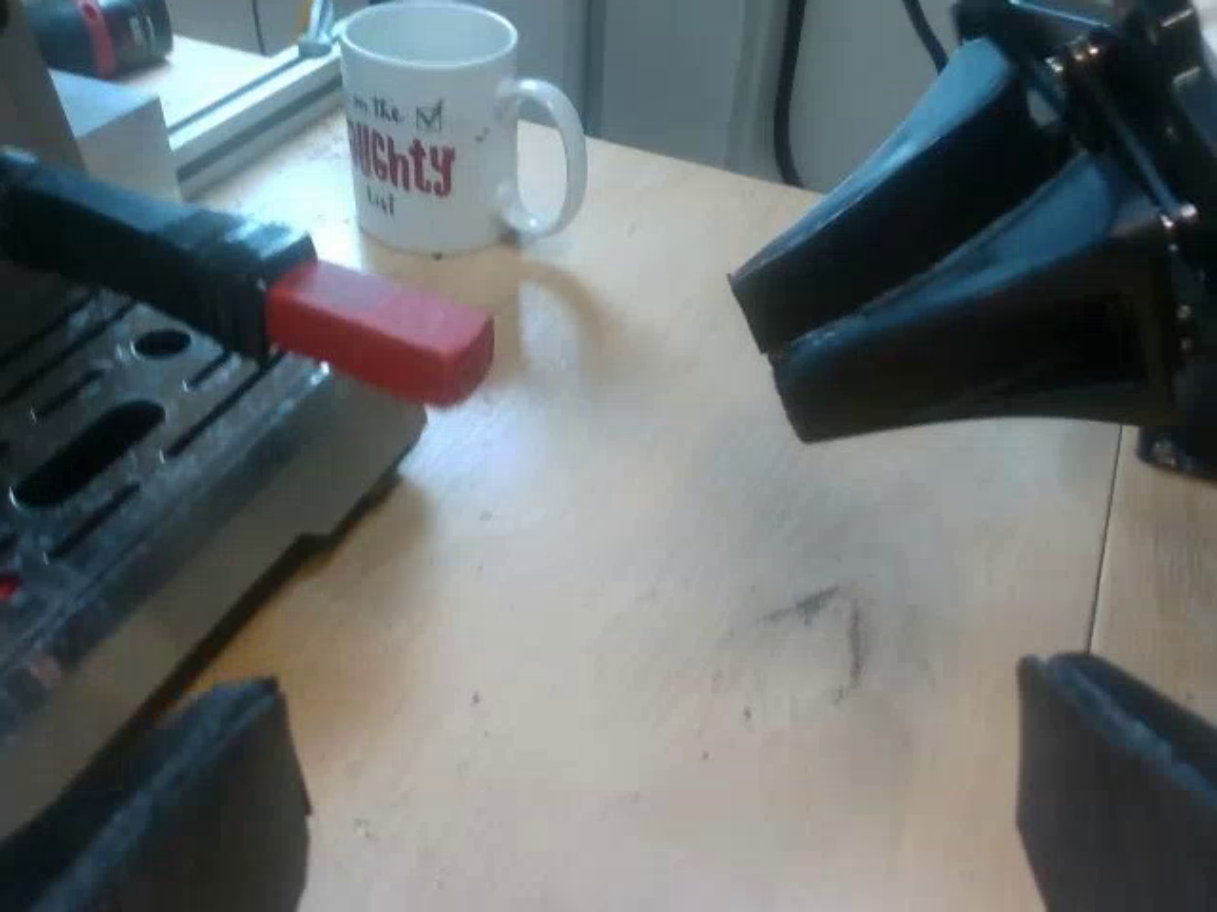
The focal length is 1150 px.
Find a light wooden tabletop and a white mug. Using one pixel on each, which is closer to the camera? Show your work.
Light wooden tabletop: pixel (666, 570), depth ≈ 41.0 cm
White mug: pixel (434, 118), depth ≈ 51.8 cm
Comparison: 41.0 < 51.8
Closer to the camera: light wooden tabletop
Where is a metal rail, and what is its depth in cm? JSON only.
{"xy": [257, 95], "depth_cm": 62.9}
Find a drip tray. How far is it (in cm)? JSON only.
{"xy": [115, 447], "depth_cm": 36.6}
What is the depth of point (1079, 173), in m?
0.213
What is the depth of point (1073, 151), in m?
0.224
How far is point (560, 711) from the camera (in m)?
0.360
